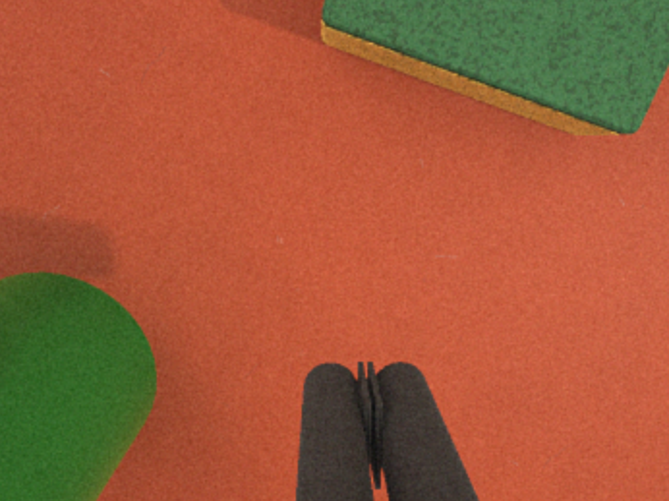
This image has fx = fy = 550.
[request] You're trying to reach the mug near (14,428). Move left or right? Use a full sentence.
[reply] With the gripper as reference, the mug near (14,428) sits to the left.
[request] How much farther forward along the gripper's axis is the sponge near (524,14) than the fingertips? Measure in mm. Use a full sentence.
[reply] The sponge near (524,14) lies ahead of the gripper tips, along the gripper axis, by 64 millimeters.
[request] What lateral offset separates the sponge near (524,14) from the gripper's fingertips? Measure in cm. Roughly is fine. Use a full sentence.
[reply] With respect to the gripper tips, the lateral displacement of the sponge near (524,14) is 5 centimeters to the right.
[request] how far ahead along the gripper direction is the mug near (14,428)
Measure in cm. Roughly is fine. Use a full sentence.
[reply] The fingertips would draw even with the mug near (14,428) after a forward move of 1 centimeter.
